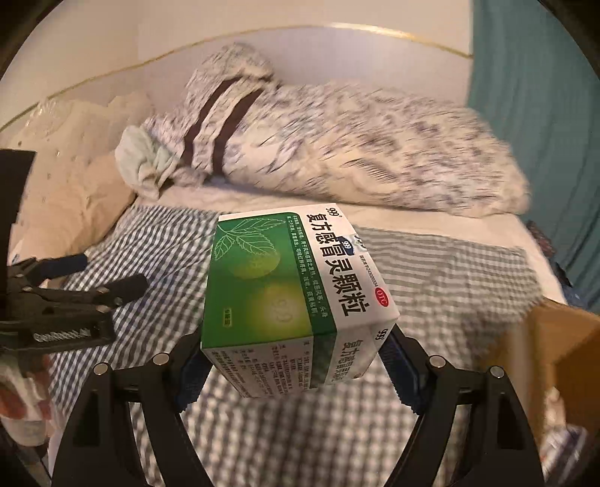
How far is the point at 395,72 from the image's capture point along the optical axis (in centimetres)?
79.7

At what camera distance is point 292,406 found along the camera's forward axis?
22.8cm

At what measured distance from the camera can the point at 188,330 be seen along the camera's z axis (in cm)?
30.1

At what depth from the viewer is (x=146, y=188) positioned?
1.865 ft

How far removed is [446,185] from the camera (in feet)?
1.510

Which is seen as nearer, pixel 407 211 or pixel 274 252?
pixel 274 252

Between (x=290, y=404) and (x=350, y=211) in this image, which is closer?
(x=290, y=404)

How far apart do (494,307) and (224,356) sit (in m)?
0.439

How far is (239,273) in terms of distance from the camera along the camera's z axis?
95 millimetres

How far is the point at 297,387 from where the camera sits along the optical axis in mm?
108

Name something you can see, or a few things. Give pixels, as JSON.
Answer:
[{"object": "brown cardboard box", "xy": [566, 356]}]

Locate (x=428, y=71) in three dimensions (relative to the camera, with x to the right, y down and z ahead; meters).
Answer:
(0.625, -0.873, 0.735)

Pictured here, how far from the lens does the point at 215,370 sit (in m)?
0.261

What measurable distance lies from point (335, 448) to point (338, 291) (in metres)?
0.233

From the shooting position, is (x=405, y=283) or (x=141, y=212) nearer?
(x=405, y=283)

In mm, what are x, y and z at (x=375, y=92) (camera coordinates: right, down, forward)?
(240, -504, 581)

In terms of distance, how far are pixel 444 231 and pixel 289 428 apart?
498mm

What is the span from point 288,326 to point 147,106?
1845 millimetres
